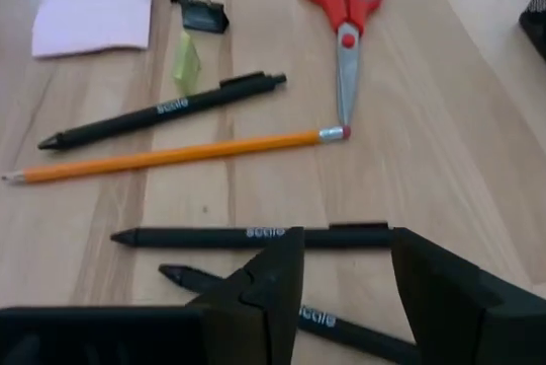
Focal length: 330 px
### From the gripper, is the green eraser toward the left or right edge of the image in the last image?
Left.

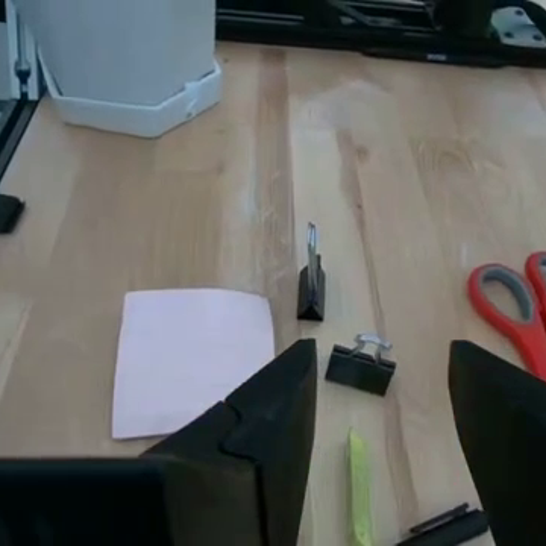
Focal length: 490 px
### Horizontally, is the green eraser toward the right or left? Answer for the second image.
Right.

